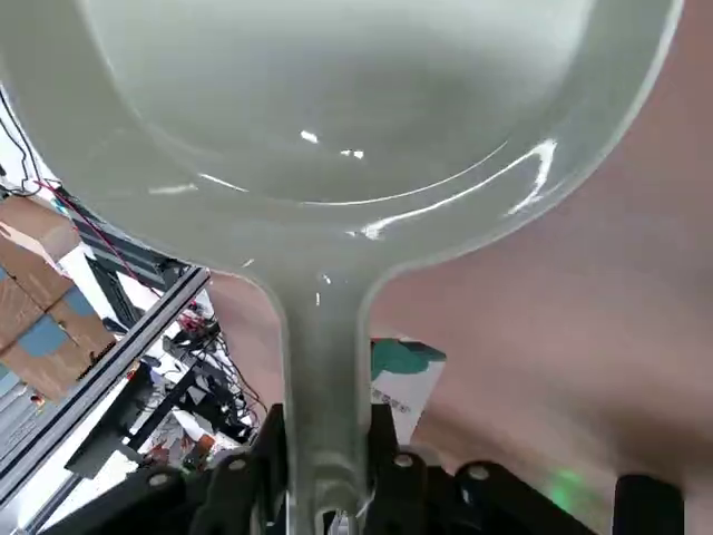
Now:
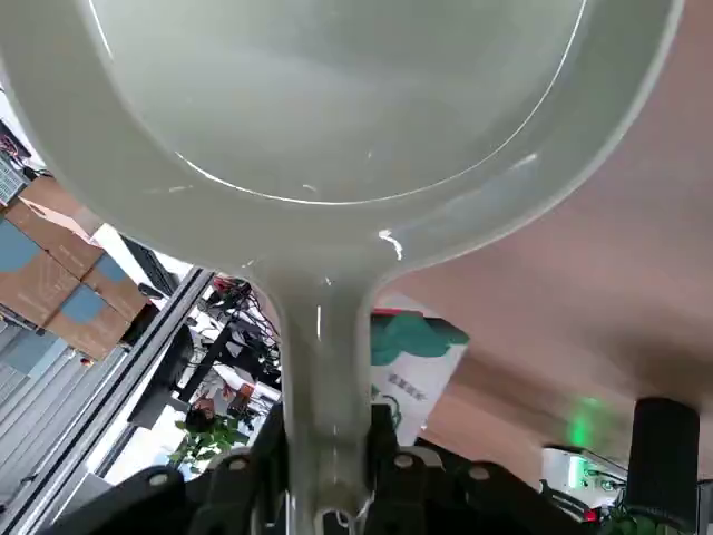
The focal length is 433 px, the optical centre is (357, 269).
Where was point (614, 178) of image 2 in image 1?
[600, 233]
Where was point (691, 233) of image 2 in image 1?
[677, 296]
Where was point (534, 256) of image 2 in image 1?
[515, 312]
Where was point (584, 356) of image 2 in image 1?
[564, 424]
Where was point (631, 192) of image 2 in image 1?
[617, 248]
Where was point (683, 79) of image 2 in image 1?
[671, 135]
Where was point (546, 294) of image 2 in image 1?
[526, 354]
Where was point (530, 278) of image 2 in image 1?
[511, 335]
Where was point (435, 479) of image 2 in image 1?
on the gripper
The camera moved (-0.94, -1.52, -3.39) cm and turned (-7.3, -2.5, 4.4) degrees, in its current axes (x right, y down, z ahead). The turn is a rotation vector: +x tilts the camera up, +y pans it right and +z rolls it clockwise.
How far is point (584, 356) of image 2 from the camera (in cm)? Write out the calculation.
In image 1: (564, 424)
Lens distortion: small
Corrected for the turn = (564, 424) rotated by (7.3, 2.5, -4.4) degrees = (589, 350)
Disparity in y = 350 - 356 = -6 px, too small to triangulate
Depth ≈ 74.9 cm
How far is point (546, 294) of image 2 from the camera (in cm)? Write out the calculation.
In image 1: (526, 354)
Lens distortion: small
Corrected for the turn = (526, 354) rotated by (7.3, 2.5, -4.4) degrees = (549, 285)
Disparity in y = 285 - 294 = -9 px, too small to triangulate
Depth ≈ 65.7 cm
